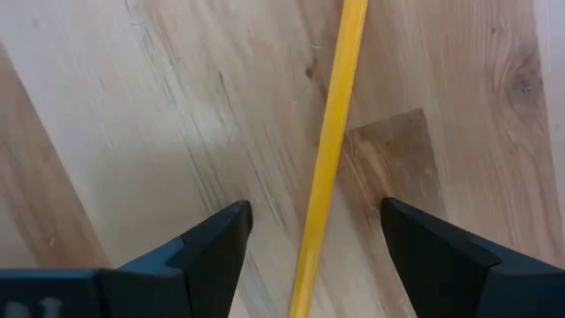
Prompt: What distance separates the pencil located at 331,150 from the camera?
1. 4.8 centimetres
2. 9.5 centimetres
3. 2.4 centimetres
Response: 2

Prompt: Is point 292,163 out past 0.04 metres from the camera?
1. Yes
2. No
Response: 1

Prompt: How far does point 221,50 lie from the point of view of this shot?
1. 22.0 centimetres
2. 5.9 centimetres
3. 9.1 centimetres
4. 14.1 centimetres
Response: 3

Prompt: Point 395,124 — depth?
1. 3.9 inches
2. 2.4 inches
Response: 1

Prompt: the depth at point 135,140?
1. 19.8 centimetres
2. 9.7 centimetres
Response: 2

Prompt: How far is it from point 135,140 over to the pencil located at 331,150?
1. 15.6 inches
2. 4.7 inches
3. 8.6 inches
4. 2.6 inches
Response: 4

